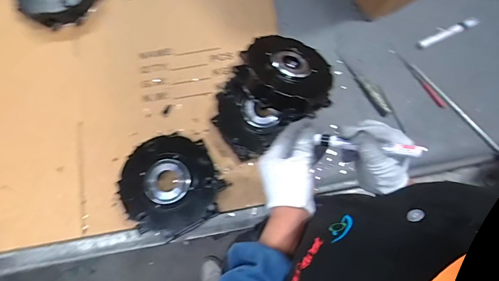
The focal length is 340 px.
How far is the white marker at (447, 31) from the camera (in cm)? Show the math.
Edges: (415, 45), (476, 18)
Real size across the line of sight ≈ 14.6 cm
Size in pixels = √((476 − 415)² + (45 − 18)²) = 67 px
Depth = focal length × real size ÷ size in pixels = 340 × 14.6 ÷ 67 = 74.1 cm
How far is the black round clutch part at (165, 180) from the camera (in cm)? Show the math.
Edges: (125, 212), (213, 162)
Real size across the line of sight ≈ 18.1 cm
Size in pixels = √((213 − 125)² + (212 − 162)²) = 101 px
Depth = focal length × real size ÷ size in pixels = 340 × 18.1 ÷ 101 = 60.9 cm
